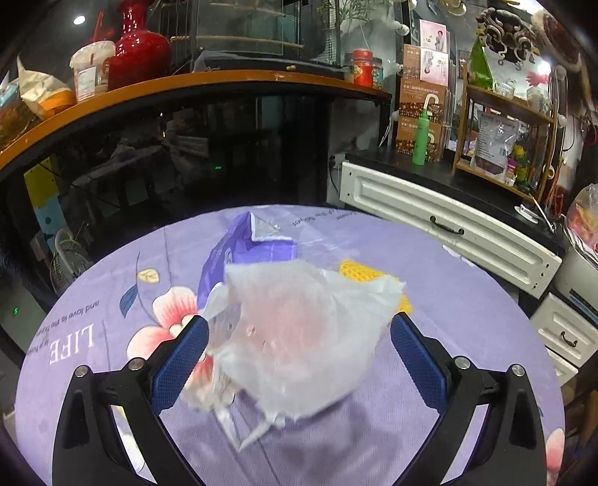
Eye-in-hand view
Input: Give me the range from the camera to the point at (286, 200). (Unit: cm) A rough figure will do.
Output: 140
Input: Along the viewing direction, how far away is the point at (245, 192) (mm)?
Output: 1350
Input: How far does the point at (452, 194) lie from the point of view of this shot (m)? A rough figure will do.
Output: 0.52
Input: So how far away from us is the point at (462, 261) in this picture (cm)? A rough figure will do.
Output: 30
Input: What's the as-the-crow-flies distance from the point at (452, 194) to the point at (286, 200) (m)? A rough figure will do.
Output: 1.03
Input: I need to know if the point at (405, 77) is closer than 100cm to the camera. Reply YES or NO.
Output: YES
